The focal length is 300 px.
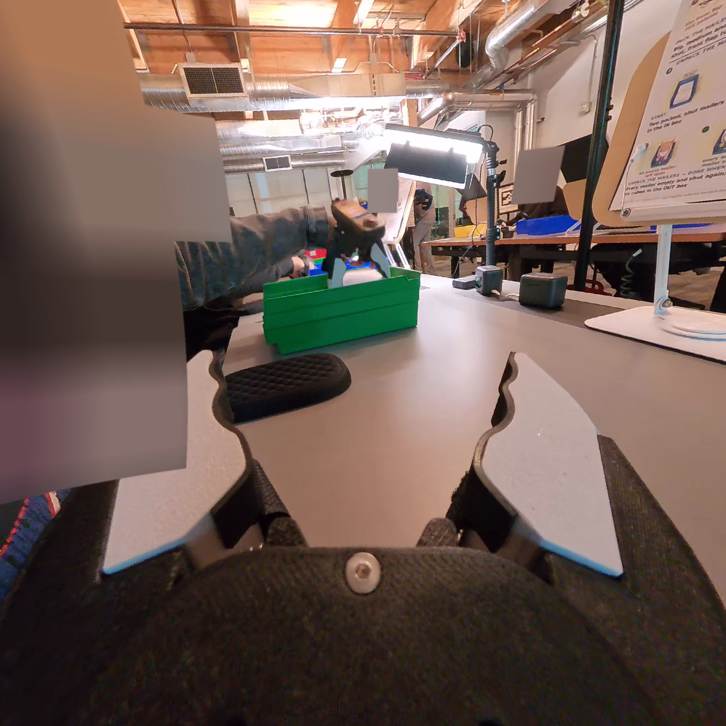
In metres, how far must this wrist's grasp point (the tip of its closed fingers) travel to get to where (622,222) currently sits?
0.523

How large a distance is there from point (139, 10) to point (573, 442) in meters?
5.573

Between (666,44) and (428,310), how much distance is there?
0.483 metres

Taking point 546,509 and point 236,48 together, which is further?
point 236,48

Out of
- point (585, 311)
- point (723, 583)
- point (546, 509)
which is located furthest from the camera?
point (585, 311)

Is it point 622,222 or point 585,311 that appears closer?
point 622,222

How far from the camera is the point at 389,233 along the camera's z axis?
125.7 centimetres

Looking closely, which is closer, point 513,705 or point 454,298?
point 513,705

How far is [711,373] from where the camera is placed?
0.325 m

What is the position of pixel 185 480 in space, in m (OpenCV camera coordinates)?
(-0.040, 0.026, 0.068)

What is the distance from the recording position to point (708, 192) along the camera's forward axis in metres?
0.358

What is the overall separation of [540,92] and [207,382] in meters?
6.813

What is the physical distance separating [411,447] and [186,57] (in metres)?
5.736

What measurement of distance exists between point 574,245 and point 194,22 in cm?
482.9

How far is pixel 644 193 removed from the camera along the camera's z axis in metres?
0.418

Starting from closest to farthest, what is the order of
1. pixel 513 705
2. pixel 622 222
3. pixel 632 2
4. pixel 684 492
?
1. pixel 513 705
2. pixel 684 492
3. pixel 622 222
4. pixel 632 2

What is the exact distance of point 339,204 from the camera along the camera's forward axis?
53.2 centimetres

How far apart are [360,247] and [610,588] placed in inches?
22.96

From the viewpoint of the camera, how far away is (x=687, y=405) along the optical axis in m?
0.283

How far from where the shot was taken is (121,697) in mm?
38

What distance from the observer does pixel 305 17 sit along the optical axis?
3695 mm

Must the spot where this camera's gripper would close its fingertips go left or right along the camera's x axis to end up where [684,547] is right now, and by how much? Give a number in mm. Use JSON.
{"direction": "right", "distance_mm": 61}

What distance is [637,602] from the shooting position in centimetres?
5.0

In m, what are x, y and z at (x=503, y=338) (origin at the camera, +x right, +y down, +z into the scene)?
(0.224, -0.040, 0.488)

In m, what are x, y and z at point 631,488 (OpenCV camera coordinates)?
(0.060, 0.028, 0.068)

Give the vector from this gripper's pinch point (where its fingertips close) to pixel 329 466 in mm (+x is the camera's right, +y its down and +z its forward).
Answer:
(-29, 99, 123)

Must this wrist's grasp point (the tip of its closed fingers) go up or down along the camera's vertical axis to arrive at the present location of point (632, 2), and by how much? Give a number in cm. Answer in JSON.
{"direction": "up", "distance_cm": 400.8}
